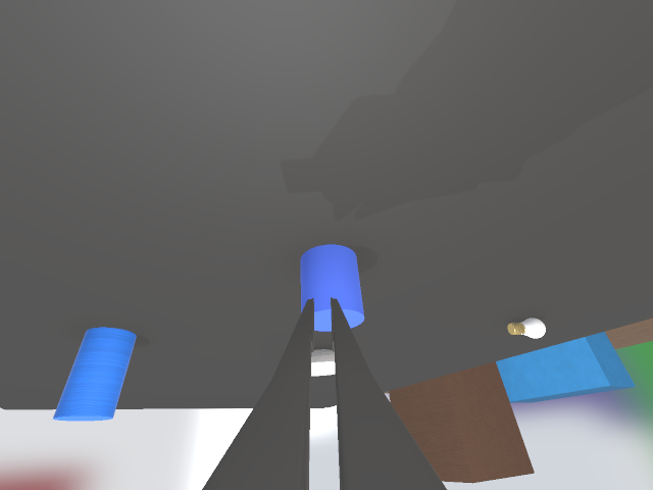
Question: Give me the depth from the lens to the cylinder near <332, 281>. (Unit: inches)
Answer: It's about 8 in away.

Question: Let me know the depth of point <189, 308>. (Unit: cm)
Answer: 30 cm from the camera.

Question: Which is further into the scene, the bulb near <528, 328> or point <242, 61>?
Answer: The bulb near <528, 328> lies farther out.

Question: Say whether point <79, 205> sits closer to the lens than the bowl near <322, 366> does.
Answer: Yes

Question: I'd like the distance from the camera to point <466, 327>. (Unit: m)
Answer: 0.40 m, roughly.

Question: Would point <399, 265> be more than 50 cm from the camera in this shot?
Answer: No

